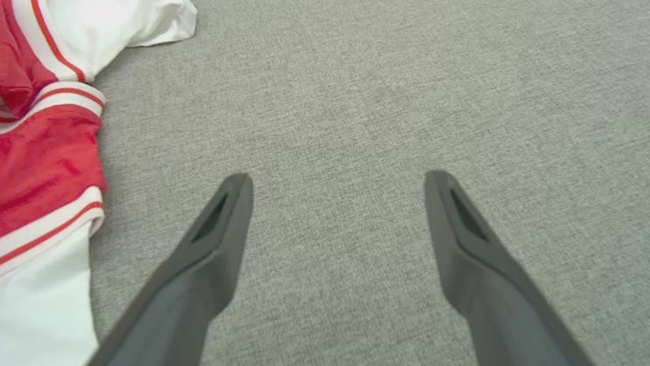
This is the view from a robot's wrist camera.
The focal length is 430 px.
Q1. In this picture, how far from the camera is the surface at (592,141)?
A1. It's 18.6 cm away.

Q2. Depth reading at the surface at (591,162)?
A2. Close to 18.0 cm.

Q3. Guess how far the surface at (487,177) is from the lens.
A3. Its depth is about 17.9 cm.

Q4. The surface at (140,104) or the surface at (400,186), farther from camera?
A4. The surface at (140,104) is deeper.

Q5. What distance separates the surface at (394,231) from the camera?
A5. 16.9 cm.

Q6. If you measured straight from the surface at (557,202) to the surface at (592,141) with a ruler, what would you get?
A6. The distance is about 3.8 cm.

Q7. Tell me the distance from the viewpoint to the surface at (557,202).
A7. It's roughly 17.1 cm from the lens.

